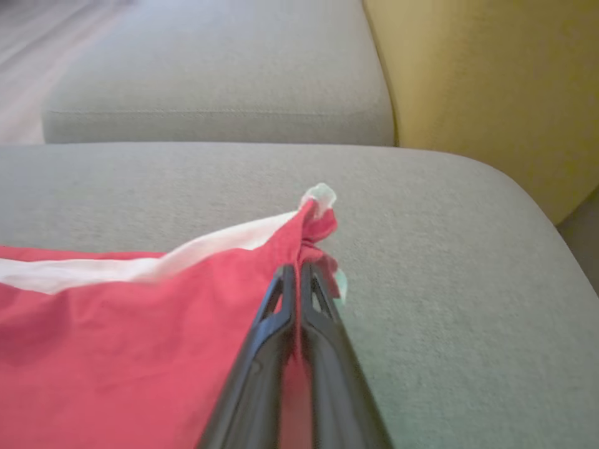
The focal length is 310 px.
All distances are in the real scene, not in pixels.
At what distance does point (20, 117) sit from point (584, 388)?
67.13 inches

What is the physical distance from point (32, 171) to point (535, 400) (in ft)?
1.57

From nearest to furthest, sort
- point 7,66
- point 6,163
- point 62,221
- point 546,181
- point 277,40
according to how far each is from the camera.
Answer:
point 62,221, point 6,163, point 546,181, point 277,40, point 7,66

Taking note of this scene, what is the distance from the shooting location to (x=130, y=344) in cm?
16.2

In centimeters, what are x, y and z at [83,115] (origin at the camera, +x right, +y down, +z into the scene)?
(-31.4, -15.9, 44.6)

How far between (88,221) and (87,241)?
0.03m

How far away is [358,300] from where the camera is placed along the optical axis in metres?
0.21

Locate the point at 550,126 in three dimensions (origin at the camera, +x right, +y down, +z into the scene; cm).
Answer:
(29.5, -11.6, 36.6)

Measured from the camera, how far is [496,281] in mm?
232

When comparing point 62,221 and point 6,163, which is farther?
point 6,163

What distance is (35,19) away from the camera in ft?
6.95

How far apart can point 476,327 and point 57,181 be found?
0.39 metres

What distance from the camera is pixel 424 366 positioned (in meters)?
0.18

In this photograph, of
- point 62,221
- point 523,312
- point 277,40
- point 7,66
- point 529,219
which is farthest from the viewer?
point 7,66

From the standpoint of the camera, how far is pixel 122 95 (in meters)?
0.44

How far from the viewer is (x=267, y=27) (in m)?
0.65

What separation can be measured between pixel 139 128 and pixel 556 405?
1.777 feet

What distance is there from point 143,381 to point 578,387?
0.26 m

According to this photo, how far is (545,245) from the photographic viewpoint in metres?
0.27

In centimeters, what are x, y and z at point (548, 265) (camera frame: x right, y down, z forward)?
(20.8, 3.4, 25.3)

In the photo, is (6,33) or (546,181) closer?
(546,181)

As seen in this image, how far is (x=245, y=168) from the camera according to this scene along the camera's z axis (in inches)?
12.75

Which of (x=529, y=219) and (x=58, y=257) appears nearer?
(x=58, y=257)
